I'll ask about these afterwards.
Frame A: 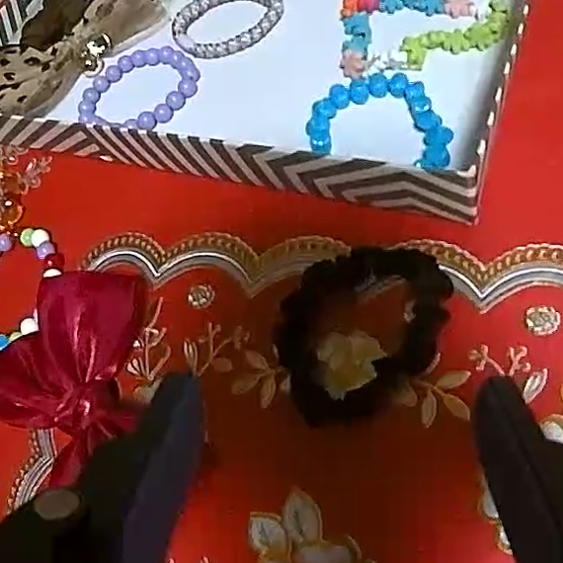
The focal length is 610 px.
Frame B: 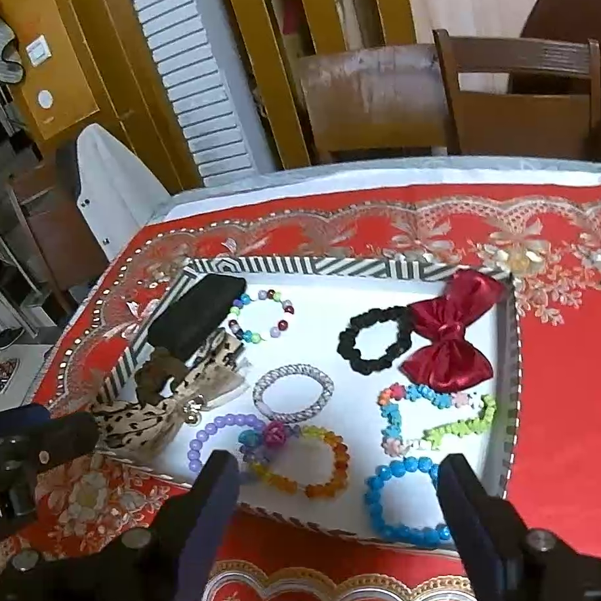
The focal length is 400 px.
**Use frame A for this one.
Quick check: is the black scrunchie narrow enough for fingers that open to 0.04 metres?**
No

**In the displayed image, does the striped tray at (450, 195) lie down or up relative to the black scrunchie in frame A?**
up

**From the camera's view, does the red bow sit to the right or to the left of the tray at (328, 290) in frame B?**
right

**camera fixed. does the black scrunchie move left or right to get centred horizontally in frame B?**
left

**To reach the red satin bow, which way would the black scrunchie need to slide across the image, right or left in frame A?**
left

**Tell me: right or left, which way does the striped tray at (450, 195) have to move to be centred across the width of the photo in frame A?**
left

